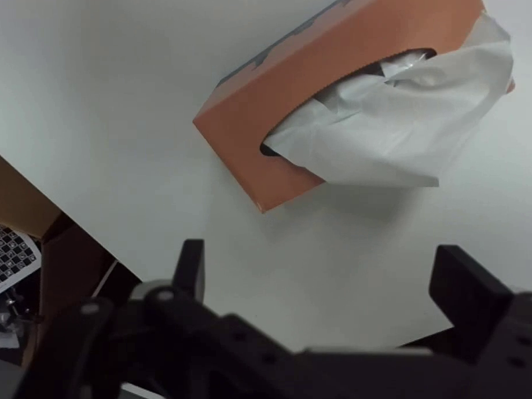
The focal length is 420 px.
1. If this photo were printed on thin paper, held up to a light and viewed from the back, on which side would the tissue be: right or left?
A. left
B. right
A
2. To push the tissue off the farther of the photo's left and right edges, which side of it do I poke, left or right?
A. left
B. right
B
